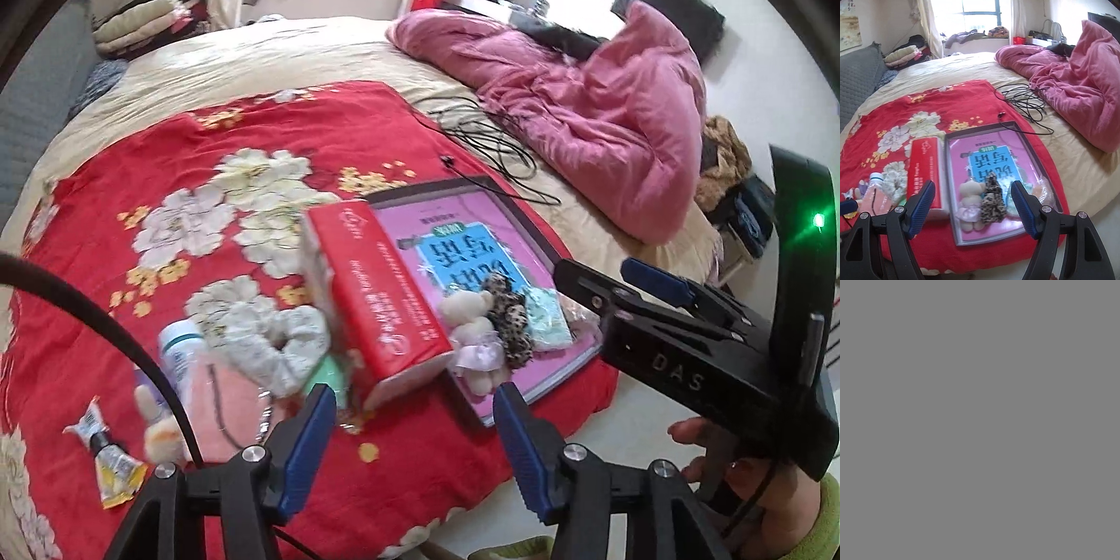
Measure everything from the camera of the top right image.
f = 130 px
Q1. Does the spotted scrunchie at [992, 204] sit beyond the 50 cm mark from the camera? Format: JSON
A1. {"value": false}

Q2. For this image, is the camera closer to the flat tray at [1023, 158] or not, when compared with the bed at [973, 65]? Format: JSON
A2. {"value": true}

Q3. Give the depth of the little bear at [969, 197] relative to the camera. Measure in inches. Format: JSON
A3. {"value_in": 9.8}

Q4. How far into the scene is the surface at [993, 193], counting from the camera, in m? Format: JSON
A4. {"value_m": 0.229}

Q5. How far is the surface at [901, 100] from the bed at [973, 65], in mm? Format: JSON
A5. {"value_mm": 735}

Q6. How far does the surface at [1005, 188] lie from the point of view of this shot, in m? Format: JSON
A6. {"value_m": 0.290}

